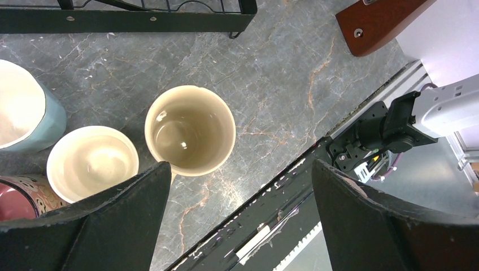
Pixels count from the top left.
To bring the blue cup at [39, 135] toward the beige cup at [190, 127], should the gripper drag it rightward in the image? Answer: yes
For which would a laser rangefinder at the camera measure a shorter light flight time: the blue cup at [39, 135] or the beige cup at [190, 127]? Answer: the blue cup
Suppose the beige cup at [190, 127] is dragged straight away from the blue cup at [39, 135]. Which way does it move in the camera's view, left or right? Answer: right
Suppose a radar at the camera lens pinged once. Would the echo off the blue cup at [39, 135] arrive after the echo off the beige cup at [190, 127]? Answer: no
